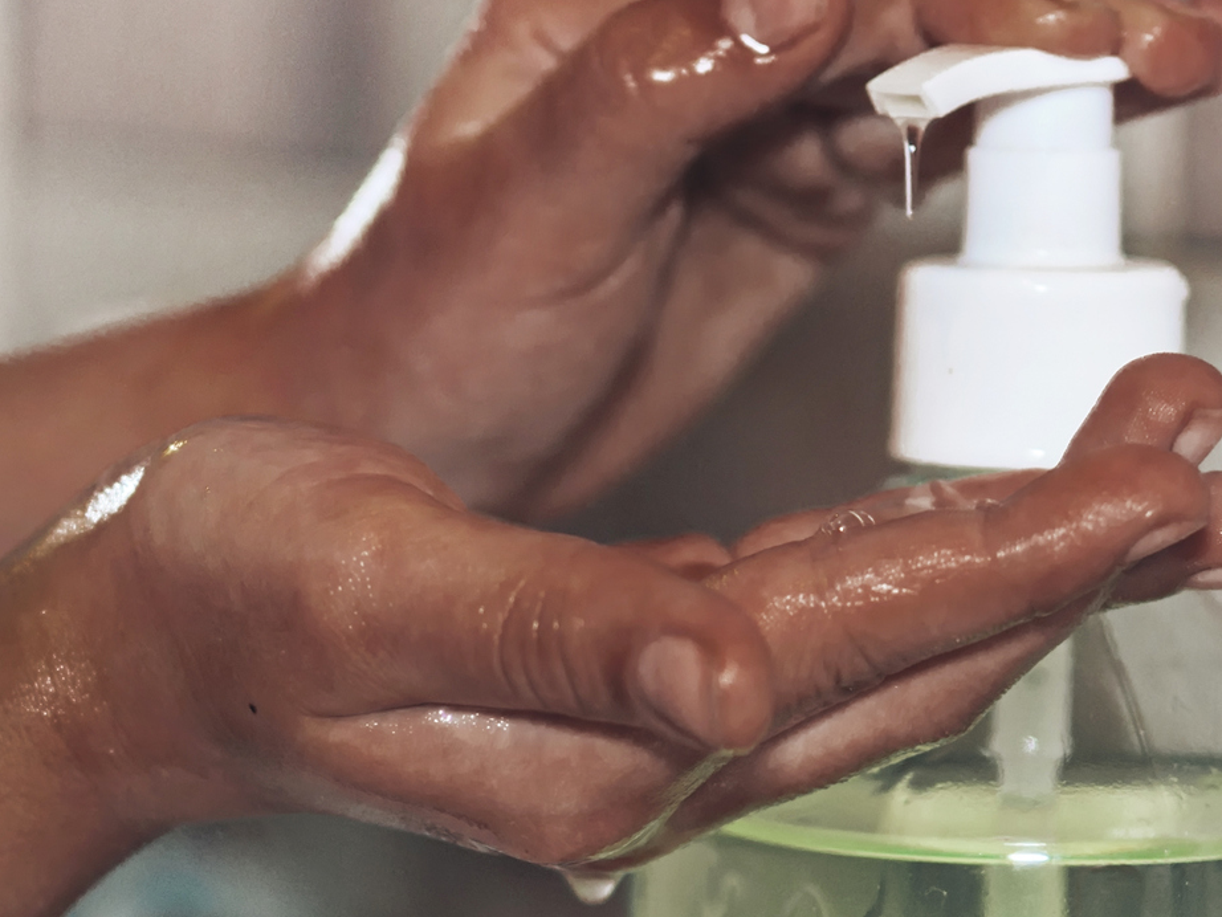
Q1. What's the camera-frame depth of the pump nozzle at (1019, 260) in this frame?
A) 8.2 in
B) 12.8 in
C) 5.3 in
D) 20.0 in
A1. D

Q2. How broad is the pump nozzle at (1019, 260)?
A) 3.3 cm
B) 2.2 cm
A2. A

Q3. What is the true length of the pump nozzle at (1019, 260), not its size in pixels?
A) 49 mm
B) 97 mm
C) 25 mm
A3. A

